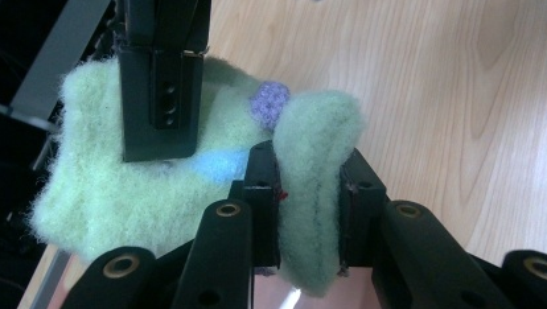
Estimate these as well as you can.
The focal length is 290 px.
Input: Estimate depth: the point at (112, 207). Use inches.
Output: 4.0 inches
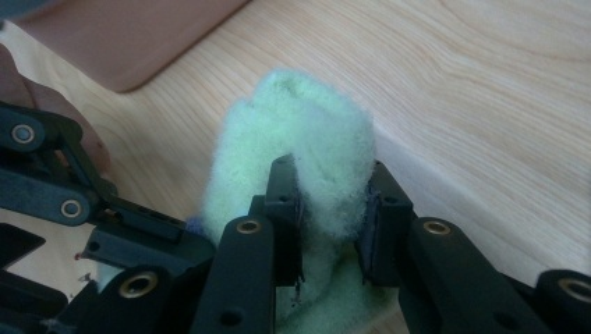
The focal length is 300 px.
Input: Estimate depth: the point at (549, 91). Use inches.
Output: 5.6 inches
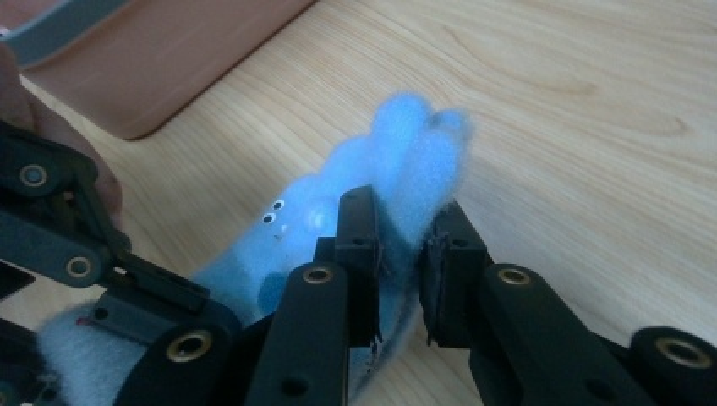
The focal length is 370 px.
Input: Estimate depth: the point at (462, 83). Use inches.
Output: 8.0 inches
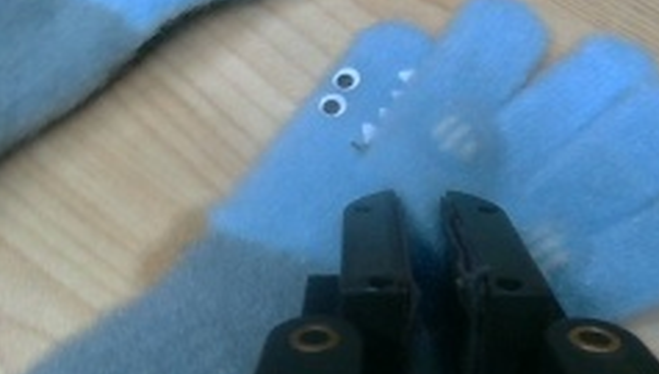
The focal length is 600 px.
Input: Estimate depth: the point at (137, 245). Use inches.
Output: 4.7 inches
